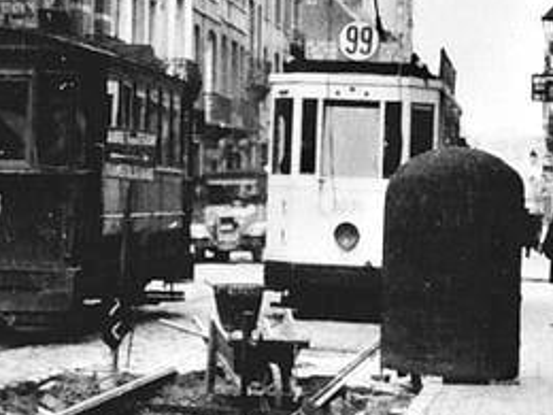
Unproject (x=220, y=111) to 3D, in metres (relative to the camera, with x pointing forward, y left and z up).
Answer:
(61.34, 2.11, 3.58)

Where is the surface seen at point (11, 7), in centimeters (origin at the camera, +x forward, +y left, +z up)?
(2162, 352, 266)

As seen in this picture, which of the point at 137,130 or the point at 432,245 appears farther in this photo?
the point at 137,130

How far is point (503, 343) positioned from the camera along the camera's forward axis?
551 inches

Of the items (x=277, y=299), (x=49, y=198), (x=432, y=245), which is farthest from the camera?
(x=277, y=299)

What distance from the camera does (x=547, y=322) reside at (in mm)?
22690

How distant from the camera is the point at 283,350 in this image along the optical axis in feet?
43.2

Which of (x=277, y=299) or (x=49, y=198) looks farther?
(x=277, y=299)

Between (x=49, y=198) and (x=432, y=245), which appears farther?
(x=49, y=198)

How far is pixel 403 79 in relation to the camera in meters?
21.8

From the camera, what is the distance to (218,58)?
211 ft

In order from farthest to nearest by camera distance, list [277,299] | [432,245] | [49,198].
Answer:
1. [277,299]
2. [49,198]
3. [432,245]

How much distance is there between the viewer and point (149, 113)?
2028cm

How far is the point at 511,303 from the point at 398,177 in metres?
1.42

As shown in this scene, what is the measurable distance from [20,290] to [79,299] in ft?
2.14

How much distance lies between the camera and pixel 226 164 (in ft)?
208

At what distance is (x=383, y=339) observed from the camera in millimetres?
14085

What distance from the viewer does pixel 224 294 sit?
10428 millimetres

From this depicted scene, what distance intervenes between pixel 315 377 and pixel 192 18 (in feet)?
148

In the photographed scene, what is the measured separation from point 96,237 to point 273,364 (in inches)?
174

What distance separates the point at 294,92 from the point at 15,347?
6.63 metres

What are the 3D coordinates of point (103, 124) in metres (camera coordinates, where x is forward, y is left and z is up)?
(17.75, 1.88, 0.90)

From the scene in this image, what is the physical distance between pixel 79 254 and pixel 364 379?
3.47 metres
